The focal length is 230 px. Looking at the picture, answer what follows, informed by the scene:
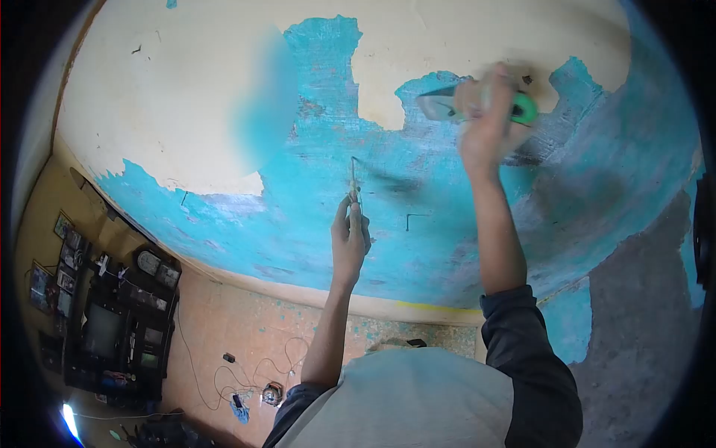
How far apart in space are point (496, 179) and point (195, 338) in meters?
2.823

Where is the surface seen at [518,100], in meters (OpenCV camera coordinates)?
(0.130, -0.109, 0.135)

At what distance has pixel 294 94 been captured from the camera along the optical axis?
30.5 cm

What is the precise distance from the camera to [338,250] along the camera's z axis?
0.379m

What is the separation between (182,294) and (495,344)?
3124 mm

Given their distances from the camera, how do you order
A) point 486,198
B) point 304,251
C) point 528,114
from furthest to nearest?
point 304,251 > point 486,198 > point 528,114

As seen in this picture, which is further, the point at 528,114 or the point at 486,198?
the point at 486,198

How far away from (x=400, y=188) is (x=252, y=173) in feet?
1.149

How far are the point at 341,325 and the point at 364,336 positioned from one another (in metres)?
1.747

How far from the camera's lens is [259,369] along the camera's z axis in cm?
173.4

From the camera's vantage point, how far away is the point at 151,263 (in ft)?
5.868

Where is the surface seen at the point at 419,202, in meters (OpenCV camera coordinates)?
(0.127, -0.065, 0.498)

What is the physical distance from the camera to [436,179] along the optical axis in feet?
1.388

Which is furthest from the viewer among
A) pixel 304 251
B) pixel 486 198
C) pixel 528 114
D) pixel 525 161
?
pixel 304 251

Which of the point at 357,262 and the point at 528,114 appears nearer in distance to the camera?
the point at 528,114

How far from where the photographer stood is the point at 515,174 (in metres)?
0.361

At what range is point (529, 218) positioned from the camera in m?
0.448

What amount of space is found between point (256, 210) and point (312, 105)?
449mm

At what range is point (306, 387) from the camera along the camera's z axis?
340mm

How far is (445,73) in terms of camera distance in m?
0.238

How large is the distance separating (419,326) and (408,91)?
2.059 meters

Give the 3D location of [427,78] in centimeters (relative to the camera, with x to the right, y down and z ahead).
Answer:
(8.9, -20.6, 25.2)

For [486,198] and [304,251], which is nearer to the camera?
[486,198]
